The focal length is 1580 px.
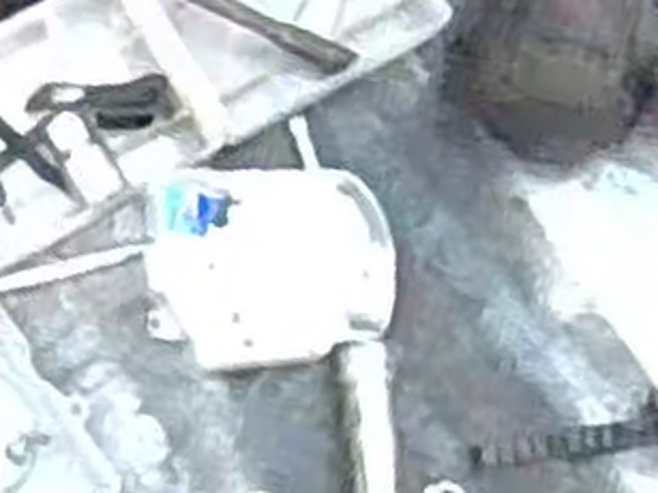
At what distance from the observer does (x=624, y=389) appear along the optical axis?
63.2cm

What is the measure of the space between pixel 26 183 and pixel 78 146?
0.02 meters

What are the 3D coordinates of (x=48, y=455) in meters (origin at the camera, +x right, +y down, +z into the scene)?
(-0.103, 0.077, 0.576)

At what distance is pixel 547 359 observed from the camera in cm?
63.3

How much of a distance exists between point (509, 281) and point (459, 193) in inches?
1.57

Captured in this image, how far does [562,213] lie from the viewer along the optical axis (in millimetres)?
659

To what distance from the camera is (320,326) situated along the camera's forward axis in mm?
596

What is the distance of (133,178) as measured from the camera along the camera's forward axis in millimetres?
609

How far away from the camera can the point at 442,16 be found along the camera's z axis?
0.66 m

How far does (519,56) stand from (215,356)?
0.16 m

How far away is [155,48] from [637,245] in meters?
0.21

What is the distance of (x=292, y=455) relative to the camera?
601 mm

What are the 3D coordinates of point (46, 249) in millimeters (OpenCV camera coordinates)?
(-107, 1, 597)

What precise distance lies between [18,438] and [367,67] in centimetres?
20.8

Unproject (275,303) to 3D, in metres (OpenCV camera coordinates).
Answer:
(-0.020, 0.021, 0.590)

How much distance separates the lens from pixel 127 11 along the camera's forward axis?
0.63 metres

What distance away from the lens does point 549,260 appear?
2.135 feet

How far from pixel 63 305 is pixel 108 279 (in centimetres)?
2.0
